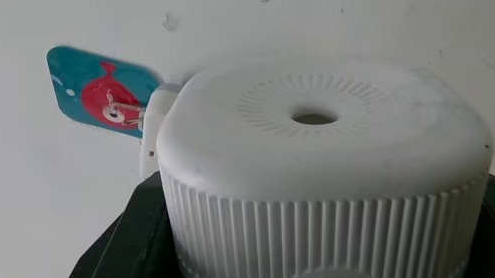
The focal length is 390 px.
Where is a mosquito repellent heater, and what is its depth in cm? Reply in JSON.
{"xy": [319, 160], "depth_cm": 5.8}
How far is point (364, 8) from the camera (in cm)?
20.1
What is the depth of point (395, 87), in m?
0.078
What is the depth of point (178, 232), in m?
0.066
